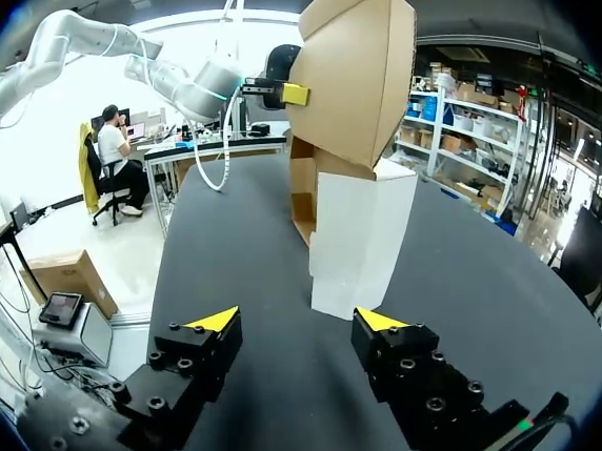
(1) Distance of the spot at 248,210 from camera < 30 cm?
Solution: No.
(2) is the spot at 202,271 more distant from the lens than the spot at 447,191
Solution: No.
(3) Can you tell how far the spot at 305,321 is from the camera, in cm? No need to be exact. Just the number.
Solution: 19
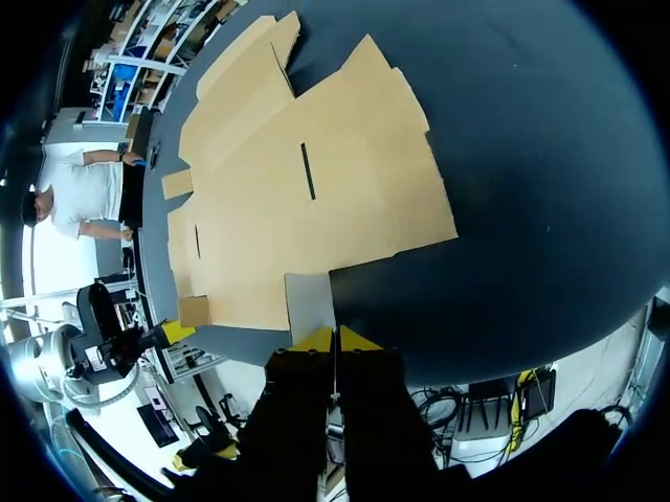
(4) Distance of the spot at 359,84 from camera < 20 cm?
Solution: Yes.
(5) is the spot at 430,349 more distant from the lens than the spot at 287,197
Solution: No.
(6) Can you tell how far the spot at 379,332 is from the camera, in cm? No need to be exact. Just the number.
Solution: 12
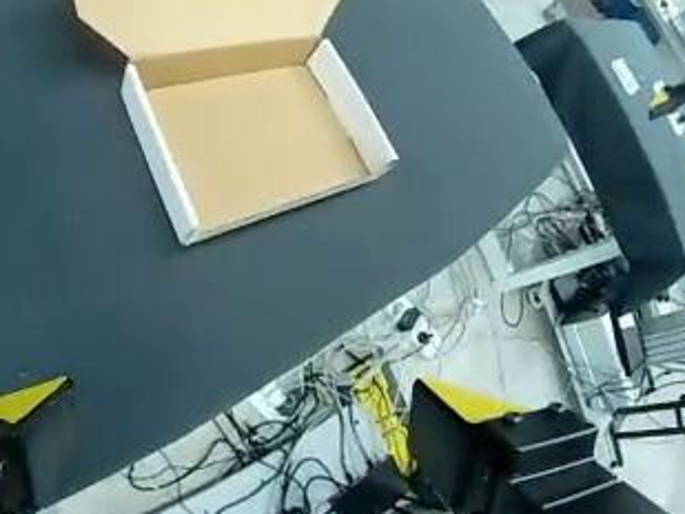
(7) Distance of the spot at 568,393 from camera < 130 cm?
Solution: No.
(8) is the spot at 151,388 more distant from the lens than the spot at 34,404
Solution: Yes.
(9) Can you tell how far the spot at 588,353 is from the camera, in cm? No need to be exact. Just the number.
Solution: 158
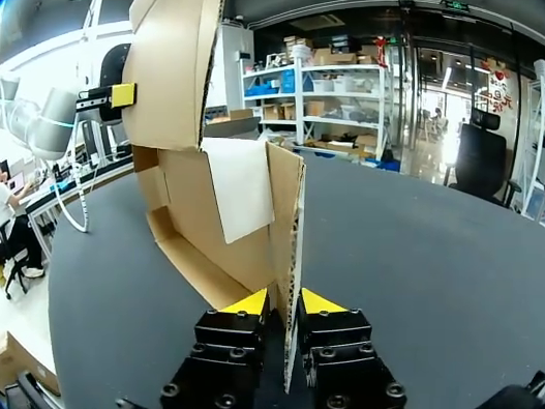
(10) Distance of the spot at 205,213 from camera < 10 cm?
Solution: No.
(11) is the spot at 392,159 more distant from the lens than the spot at 382,312
Solution: Yes.
(12) Can you tell how far the spot at 274,89 is from the camera, in cm? No need to be exact. Just the number.
Solution: 302
